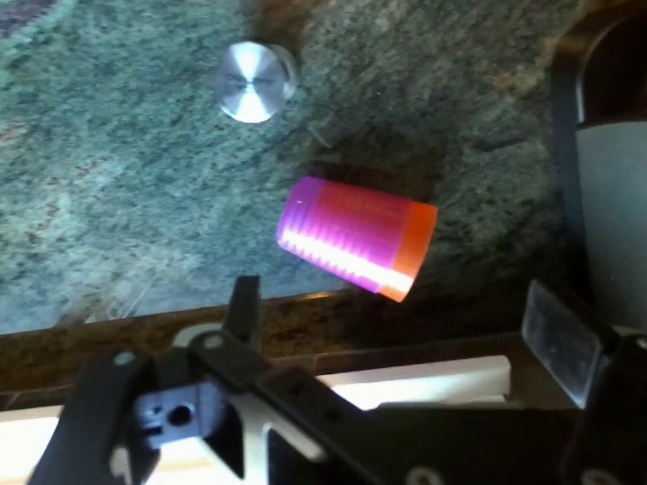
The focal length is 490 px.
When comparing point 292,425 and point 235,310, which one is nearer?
point 292,425

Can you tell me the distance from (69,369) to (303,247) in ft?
0.934

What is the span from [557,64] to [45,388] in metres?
0.528

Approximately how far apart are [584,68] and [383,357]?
26.8 cm

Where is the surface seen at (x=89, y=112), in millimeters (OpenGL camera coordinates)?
(-184, 103, -381)

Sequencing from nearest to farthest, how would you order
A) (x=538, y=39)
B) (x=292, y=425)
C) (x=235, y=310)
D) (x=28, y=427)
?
(x=292, y=425)
(x=235, y=310)
(x=538, y=39)
(x=28, y=427)

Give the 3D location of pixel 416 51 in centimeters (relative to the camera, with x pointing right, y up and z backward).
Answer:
(6.7, 13.8, -36.3)

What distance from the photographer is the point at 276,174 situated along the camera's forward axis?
397 mm

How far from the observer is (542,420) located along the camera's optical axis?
0.313ft

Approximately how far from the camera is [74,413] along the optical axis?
0.089 metres

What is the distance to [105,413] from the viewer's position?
89 mm

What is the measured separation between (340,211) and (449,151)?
108 mm

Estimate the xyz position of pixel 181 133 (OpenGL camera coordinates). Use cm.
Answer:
(-11.2, 8.7, -38.6)

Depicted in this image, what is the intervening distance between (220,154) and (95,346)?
0.226 m

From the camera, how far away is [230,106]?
28.9 cm

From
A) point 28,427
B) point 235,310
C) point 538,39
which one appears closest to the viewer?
point 235,310

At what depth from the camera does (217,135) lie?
0.386 metres

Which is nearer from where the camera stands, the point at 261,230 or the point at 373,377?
the point at 373,377

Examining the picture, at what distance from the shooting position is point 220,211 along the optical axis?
40.9 cm

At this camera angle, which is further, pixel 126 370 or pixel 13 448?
pixel 13 448

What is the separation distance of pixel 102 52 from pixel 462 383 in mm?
363

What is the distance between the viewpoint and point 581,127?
33.9 centimetres

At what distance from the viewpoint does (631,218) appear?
307mm
